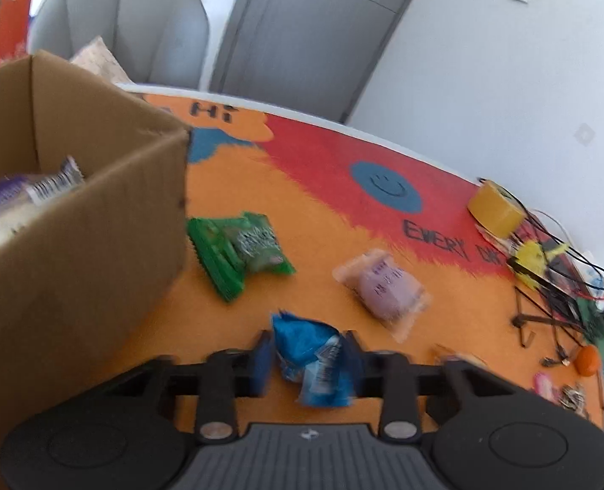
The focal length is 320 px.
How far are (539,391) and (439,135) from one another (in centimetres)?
107.7

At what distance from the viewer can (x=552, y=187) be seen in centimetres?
61.4

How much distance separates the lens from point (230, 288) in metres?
0.169

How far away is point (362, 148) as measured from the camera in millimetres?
400

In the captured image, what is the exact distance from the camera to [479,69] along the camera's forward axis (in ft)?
2.865

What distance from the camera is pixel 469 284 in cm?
28.1

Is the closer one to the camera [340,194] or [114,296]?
[114,296]

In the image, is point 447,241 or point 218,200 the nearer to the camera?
point 218,200

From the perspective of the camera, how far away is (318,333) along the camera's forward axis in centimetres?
13.7

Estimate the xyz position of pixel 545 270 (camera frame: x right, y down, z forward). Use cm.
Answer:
(36.2, 3.2, 36.4)

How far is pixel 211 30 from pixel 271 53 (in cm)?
36.1

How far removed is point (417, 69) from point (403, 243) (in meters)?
1.342

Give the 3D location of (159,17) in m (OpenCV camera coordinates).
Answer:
(-0.356, -0.576, 0.571)

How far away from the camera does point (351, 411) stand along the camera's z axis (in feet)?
0.507

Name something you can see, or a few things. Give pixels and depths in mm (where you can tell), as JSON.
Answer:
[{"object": "yellow tape roll", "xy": [496, 209], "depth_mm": 367}, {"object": "cardboard box", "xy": [80, 217], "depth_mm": 67}, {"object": "table", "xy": [312, 192], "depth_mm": 284}, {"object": "blue snack packet", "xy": [312, 361], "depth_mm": 128}, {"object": "green snack packet", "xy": [240, 251], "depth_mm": 168}, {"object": "purple-and-white snack packet", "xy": [20, 201]}]

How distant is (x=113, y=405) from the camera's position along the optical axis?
0.195ft

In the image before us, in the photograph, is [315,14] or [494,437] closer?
[494,437]

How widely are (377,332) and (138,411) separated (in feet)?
0.554
